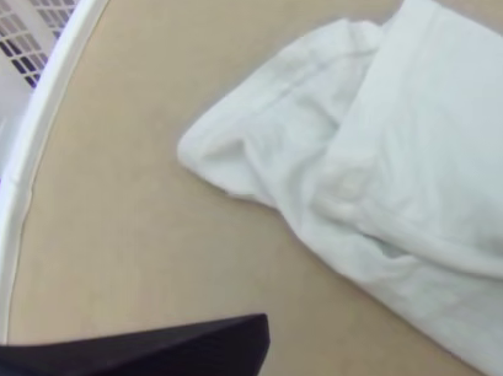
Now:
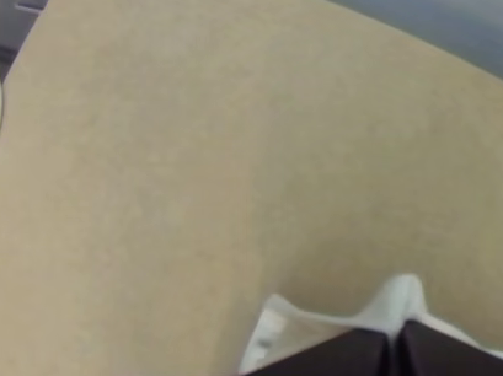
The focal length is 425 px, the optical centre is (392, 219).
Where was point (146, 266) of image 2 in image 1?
[270, 10]
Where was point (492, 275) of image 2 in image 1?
out of view
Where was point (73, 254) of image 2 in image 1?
[196, 17]
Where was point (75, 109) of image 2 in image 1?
out of view
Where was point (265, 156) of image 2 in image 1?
out of view
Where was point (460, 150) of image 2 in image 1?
out of view
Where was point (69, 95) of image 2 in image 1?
out of view
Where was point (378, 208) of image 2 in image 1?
out of view
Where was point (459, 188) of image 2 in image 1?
out of view
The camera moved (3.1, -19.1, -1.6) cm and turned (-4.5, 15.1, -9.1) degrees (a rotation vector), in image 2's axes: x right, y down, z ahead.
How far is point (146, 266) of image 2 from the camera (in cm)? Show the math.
Same point in image 1: (270, 10)
Lens distortion: too large to triangulate
Estimated depth ~ 21.6 cm
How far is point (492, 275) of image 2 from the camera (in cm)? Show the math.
Same point in image 1: out of view, so can't triangulate
Estimated depth ~ 30.0 cm
